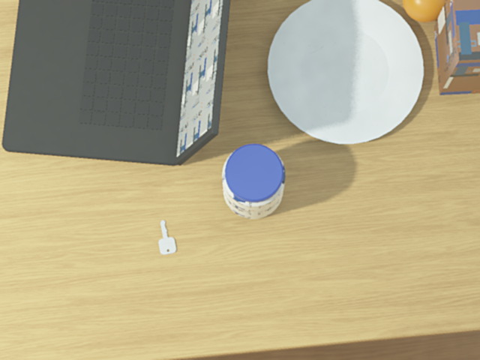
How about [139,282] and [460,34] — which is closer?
[460,34]

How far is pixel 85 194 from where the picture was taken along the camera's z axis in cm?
188.8

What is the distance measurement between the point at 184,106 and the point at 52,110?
0.182m

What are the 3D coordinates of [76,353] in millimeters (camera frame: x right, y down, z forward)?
(-215, 227, 1848)

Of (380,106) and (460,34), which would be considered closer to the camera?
(460,34)

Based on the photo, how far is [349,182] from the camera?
1891mm

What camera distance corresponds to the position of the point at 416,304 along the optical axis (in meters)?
1.860

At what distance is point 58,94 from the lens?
1.901 meters

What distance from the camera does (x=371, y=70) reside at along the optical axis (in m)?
1.916

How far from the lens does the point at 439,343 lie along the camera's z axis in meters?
2.720

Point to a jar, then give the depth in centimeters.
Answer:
[253,181], 176.4 centimeters

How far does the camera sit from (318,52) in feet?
6.302

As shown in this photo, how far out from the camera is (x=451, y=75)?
71.32 inches

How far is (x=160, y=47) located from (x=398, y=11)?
0.331 meters

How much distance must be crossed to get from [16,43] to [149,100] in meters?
0.198

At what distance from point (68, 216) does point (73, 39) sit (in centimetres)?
24.2

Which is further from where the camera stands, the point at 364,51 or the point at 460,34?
the point at 364,51

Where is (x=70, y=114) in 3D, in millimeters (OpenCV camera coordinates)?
(-227, -88, 1896)
